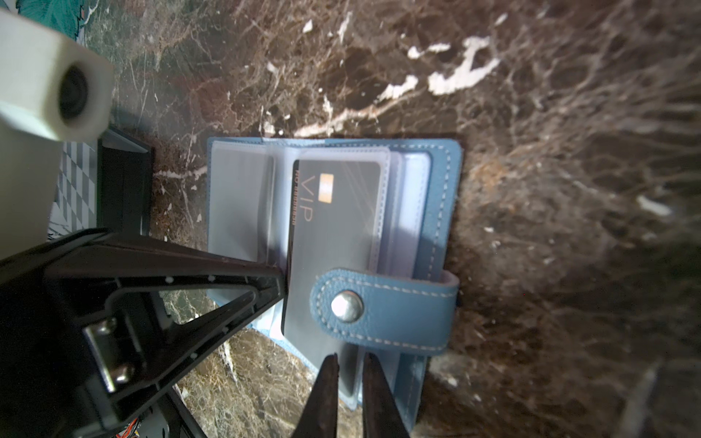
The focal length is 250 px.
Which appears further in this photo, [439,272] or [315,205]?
[315,205]

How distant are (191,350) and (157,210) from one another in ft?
0.60

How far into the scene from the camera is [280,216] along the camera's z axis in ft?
0.41

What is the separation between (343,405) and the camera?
0.12 m

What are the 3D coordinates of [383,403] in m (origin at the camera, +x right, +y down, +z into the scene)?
(0.010, 0.045, 0.067)

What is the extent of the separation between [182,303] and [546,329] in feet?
0.82

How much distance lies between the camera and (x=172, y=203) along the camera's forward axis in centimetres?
21.7

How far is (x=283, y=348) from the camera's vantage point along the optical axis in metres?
0.14

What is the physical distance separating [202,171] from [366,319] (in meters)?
0.17

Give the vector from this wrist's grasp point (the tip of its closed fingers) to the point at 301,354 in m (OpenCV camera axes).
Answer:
(-0.022, 0.008, 0.026)

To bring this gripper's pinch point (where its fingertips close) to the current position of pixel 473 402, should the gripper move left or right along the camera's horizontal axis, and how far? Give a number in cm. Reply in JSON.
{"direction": "right", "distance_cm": 4.4}

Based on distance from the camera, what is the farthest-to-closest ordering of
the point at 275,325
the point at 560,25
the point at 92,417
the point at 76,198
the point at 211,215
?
1. the point at 76,198
2. the point at 211,215
3. the point at 275,325
4. the point at 92,417
5. the point at 560,25

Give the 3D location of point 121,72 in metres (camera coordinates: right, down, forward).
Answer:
(-0.254, -0.164, 0.275)

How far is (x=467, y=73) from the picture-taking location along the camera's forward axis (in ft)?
0.27

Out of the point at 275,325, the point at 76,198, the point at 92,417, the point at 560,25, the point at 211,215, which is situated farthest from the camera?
the point at 76,198

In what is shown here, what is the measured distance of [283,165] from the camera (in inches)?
4.82

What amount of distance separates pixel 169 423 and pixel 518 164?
0.32 m

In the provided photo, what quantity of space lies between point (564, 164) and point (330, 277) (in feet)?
0.24

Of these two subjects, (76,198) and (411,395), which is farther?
(76,198)

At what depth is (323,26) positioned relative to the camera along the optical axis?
0.371 ft

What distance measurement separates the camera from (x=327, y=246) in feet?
0.34

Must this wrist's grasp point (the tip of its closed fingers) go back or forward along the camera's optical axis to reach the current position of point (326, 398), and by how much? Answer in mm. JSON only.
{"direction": "back", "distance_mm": 25}

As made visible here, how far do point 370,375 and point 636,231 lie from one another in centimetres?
8.0

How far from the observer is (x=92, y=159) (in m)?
0.22

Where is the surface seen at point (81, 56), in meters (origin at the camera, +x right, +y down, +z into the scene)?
(-0.100, -0.060, 0.092)

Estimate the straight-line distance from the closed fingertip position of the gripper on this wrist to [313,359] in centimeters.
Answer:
2.5

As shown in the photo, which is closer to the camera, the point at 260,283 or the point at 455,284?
the point at 455,284
